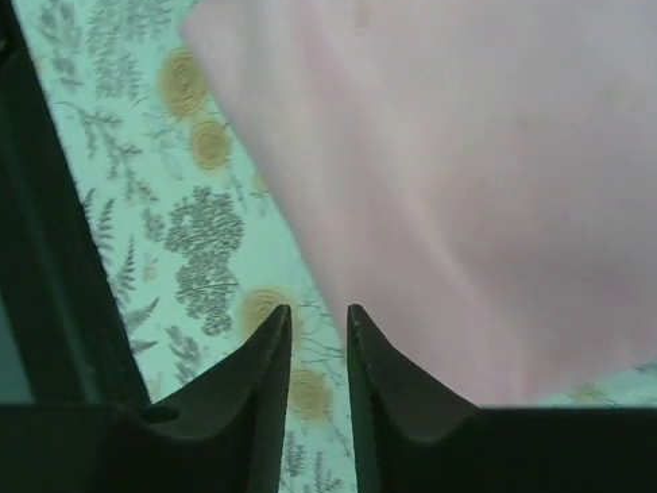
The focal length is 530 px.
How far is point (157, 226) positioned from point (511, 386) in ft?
0.718

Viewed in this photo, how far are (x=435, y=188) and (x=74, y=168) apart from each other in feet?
0.842

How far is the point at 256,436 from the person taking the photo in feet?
0.263

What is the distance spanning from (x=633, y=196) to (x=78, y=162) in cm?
32.3

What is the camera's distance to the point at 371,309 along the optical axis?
23.0 cm

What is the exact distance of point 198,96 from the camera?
298 mm

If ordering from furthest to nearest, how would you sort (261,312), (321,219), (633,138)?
(261,312) > (321,219) > (633,138)

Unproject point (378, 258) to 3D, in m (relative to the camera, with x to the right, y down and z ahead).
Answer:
(0.021, 0.005, 0.225)

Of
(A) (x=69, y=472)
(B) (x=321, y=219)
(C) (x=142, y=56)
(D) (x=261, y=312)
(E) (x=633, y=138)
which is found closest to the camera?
(A) (x=69, y=472)

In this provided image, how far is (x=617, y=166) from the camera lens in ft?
0.619

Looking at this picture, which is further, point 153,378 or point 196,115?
point 153,378

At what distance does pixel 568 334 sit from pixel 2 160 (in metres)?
0.400

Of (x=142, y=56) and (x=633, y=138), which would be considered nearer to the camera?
(x=633, y=138)

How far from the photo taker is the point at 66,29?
0.347 metres

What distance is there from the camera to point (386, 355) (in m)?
0.104

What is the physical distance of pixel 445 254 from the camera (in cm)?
21.7

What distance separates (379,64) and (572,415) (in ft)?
0.673

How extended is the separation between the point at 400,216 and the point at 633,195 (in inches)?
3.35

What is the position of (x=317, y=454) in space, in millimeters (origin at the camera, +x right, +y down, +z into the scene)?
(-6, 109, 278)

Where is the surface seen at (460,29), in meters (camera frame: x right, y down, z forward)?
(0.052, -0.085, 0.208)

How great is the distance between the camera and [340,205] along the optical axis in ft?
0.746

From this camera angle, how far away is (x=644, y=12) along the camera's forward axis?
18.1 cm

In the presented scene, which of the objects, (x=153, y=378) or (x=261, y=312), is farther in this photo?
(x=153, y=378)
